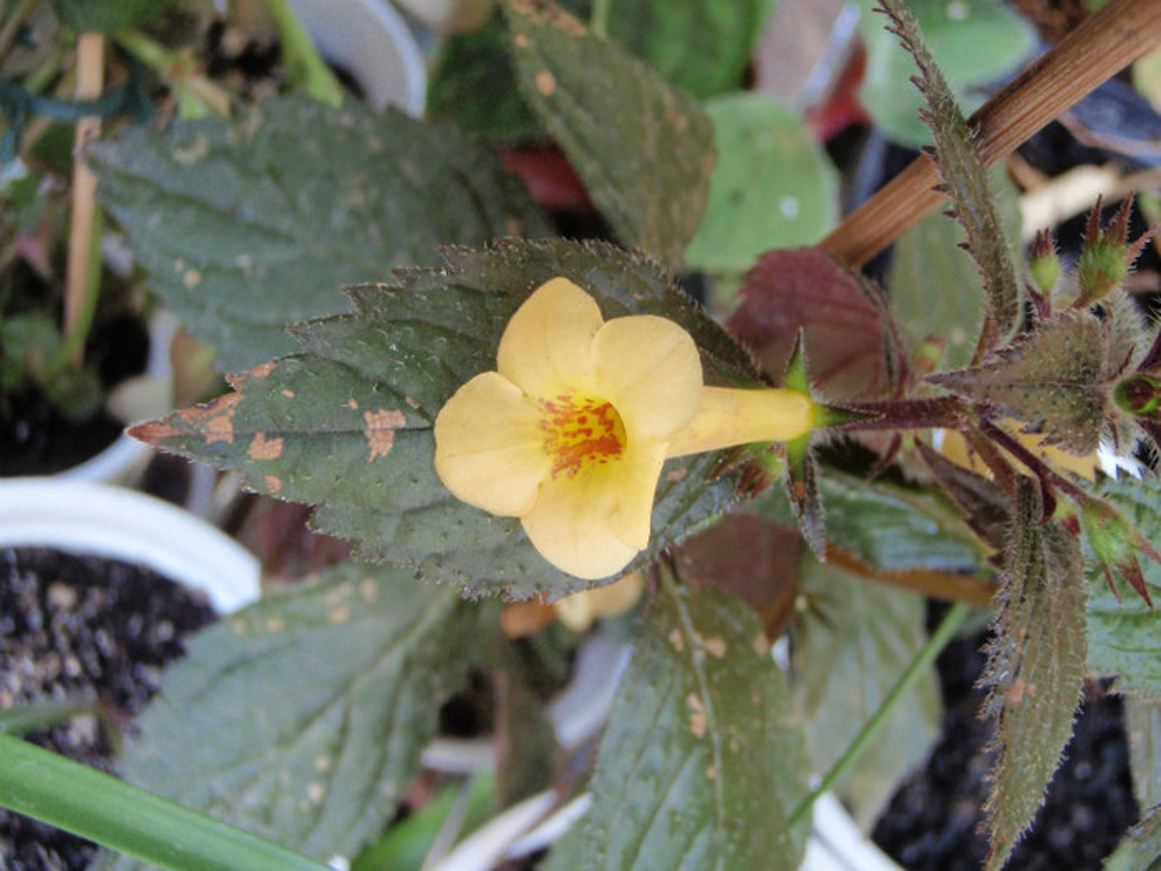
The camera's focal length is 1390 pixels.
Estimate the distance between the camera and the reddish leaf at (820,321).
approx. 0.141 m
Estimate the distance between the camera and the wooden stick at (82,196).
approx. 0.174 m
Estimate the distance between the camera and the yellow flower tube.
approx. 0.118 m
Estimate the distance between the camera and the green leaf at (398,395).
approx. 0.118 m
Estimate the distance between the camera and pixel (301,725).
approx. 0.165 m
Estimate the distance between the camera and pixel (1063,695).
approx. 0.112 m
